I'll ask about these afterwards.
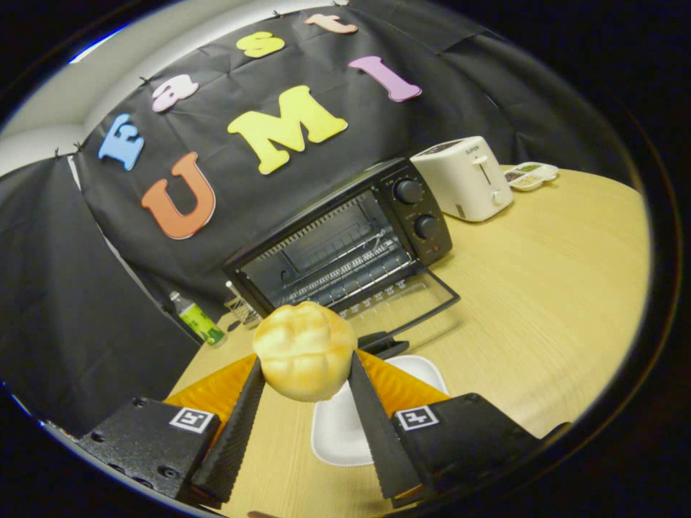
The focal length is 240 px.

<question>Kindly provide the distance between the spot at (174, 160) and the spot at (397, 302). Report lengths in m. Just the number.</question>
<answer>0.932</answer>
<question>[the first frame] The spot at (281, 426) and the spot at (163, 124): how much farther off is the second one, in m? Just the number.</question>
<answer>0.400</answer>
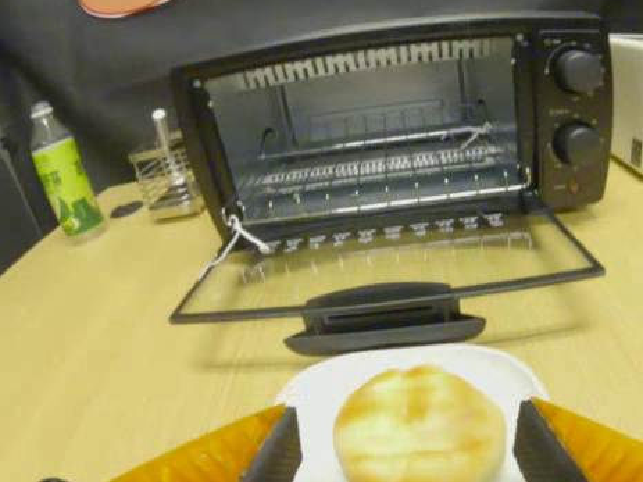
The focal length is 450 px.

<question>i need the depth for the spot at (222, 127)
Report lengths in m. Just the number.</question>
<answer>0.349</answer>
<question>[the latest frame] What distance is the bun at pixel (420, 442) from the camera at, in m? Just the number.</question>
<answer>0.149</answer>
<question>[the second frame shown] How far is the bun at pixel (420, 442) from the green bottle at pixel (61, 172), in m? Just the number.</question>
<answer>0.534</answer>
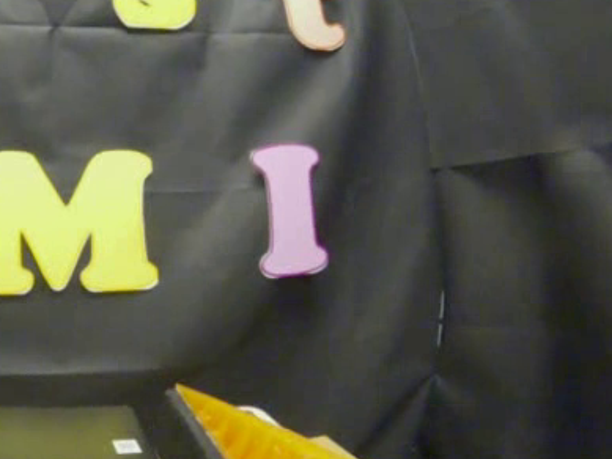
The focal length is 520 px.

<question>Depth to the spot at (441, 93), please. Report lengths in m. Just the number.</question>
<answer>1.322</answer>
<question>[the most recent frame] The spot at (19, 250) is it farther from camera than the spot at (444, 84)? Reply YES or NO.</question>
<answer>NO</answer>
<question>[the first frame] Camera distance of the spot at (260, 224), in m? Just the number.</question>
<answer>0.725</answer>
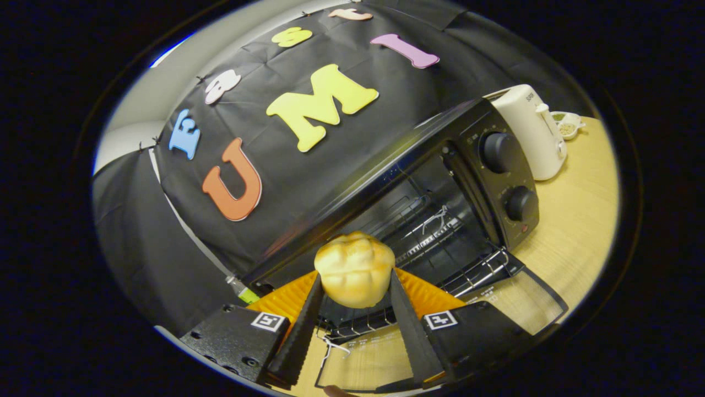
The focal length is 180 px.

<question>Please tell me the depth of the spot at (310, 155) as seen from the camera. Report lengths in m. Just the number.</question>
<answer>0.554</answer>
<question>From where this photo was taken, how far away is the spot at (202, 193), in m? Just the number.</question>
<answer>0.602</answer>
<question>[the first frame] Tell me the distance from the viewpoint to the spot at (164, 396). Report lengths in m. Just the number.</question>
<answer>0.529</answer>
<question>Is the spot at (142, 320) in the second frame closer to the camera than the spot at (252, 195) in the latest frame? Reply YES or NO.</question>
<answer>YES</answer>
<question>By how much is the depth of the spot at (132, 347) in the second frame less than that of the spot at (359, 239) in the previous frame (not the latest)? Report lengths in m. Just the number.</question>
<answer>0.894</answer>
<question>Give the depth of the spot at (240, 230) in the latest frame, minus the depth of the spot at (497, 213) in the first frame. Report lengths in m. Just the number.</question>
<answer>0.210</answer>
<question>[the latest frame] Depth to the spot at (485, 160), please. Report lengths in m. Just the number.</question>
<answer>0.107</answer>
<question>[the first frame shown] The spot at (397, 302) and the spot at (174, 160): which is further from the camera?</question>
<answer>spot at (174, 160)</answer>
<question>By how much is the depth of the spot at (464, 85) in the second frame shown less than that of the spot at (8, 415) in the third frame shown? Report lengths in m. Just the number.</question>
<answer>0.090</answer>
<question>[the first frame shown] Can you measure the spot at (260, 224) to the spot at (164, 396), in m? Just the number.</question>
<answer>0.837</answer>
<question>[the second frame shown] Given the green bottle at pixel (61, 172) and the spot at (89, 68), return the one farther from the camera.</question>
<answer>spot at (89, 68)</answer>
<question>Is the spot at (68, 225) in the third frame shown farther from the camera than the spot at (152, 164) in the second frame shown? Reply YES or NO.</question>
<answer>YES</answer>
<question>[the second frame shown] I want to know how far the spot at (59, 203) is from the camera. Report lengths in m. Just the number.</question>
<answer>0.514</answer>
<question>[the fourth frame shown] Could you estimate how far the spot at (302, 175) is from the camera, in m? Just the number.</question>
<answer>0.565</answer>
